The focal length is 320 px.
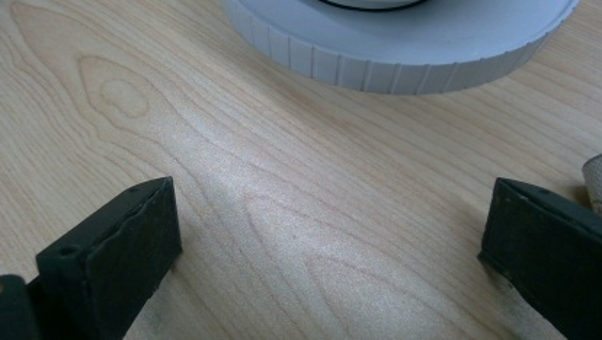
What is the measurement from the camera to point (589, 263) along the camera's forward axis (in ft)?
0.201

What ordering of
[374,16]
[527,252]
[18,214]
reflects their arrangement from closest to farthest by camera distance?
[527,252] < [18,214] < [374,16]

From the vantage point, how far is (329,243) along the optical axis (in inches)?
3.73

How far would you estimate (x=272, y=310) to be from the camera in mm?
87

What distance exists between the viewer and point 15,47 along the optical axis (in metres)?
0.134

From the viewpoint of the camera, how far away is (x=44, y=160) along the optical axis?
0.109 meters

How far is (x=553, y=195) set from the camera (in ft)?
0.240

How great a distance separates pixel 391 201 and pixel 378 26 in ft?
0.219

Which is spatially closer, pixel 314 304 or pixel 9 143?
pixel 314 304

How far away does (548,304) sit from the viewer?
70 mm

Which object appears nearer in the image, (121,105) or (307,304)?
(307,304)

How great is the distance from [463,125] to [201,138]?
9.4 cm

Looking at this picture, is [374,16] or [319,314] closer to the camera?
[319,314]

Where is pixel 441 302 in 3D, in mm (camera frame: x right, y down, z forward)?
(39, 37, 87)

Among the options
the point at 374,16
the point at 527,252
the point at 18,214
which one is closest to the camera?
the point at 527,252

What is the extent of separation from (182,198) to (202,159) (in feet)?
0.050

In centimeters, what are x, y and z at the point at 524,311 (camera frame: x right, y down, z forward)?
(6.1, 3.9, 8.6)

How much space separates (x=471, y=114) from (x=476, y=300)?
6.5 centimetres

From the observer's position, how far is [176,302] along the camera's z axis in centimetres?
8.8

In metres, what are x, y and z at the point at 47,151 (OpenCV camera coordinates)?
(-0.090, -0.006, 0.110)

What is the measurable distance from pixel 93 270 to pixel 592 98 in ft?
0.543

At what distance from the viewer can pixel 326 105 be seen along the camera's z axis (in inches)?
4.65

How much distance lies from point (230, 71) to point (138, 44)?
0.044 m
